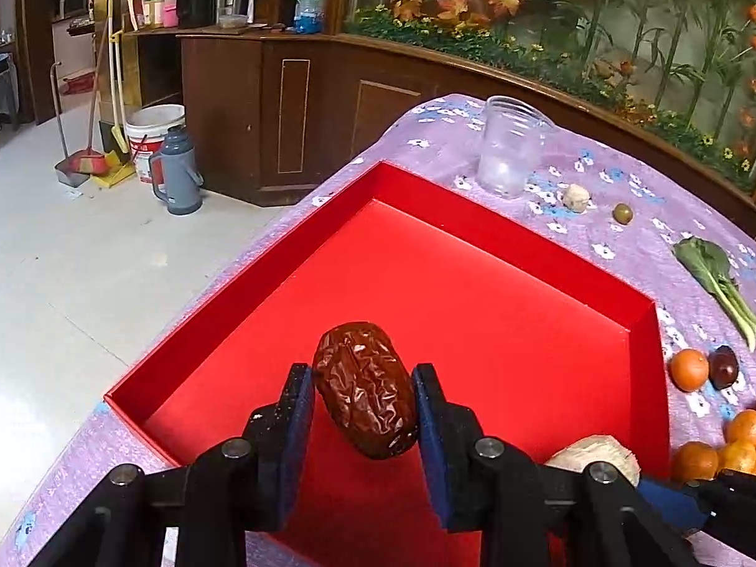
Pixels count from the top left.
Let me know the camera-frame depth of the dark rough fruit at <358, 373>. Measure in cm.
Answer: About 10.6 centimeters from the camera.
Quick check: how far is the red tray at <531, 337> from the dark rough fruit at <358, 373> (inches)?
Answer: I'd say 6.1 inches.
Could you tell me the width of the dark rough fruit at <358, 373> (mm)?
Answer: Maybe 25 millimeters.
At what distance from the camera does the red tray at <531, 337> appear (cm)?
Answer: It's roughly 21.8 centimeters from the lens.
